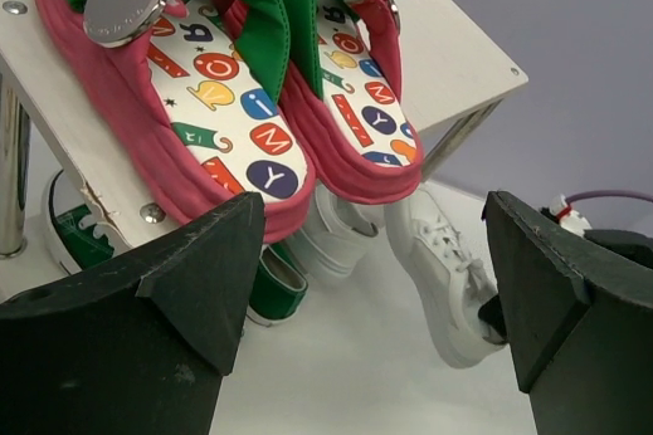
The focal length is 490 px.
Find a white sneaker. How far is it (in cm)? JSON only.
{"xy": [449, 278], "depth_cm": 55.6}
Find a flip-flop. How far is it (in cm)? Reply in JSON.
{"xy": [186, 101], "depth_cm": 25.1}
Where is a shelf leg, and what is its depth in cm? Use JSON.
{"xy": [8, 115], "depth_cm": 32.6}
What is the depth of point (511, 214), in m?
0.12
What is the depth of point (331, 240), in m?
0.56
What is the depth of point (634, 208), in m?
1.01
